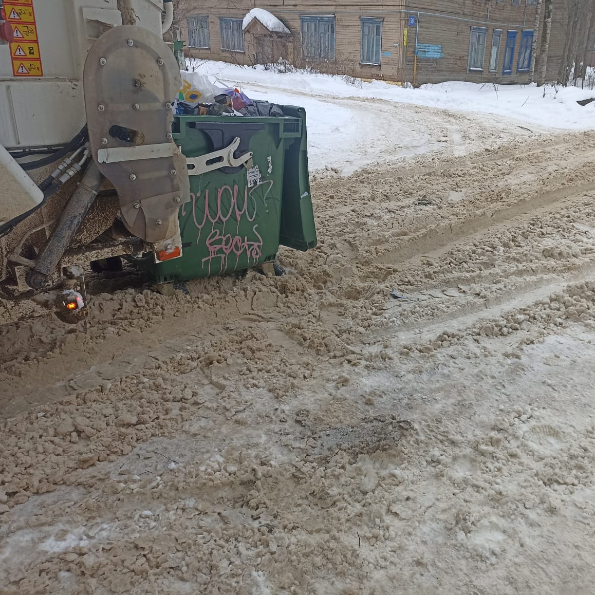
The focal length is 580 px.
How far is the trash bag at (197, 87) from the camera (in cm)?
448.8
